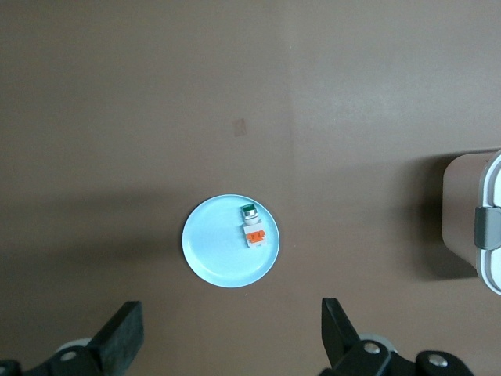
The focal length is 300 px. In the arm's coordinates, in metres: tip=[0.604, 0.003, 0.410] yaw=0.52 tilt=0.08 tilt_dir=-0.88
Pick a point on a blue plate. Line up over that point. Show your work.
Blue plate: at (218, 254)
Going straight down, the gripper lands at: (244, 187)
Error right in the picture ≈ -0.055 m
Error up in the picture ≈ -0.132 m
Picture right, in the arm's axes = (cos(yaw), sin(yaw)) = (cos(0.52), sin(0.52)) = (0.868, 0.497)
Picture up, in the arm's axes = (-sin(yaw), cos(yaw)) = (-0.497, 0.868)
Move = error right × picture right + error up × picture up = -0.055 × (0.868, 0.497) + (-0.132) × (-0.497, 0.868) = (0.018, -0.142) m
Target = tip + move = (0.604, 0.003) + (0.018, -0.142) = (0.622, -0.139) m
Distance to move = √(0.018² + (-0.142)²) = 0.143 m
Already lined up (within 0.02 m)? 0.143 ≥ 0.02, so no
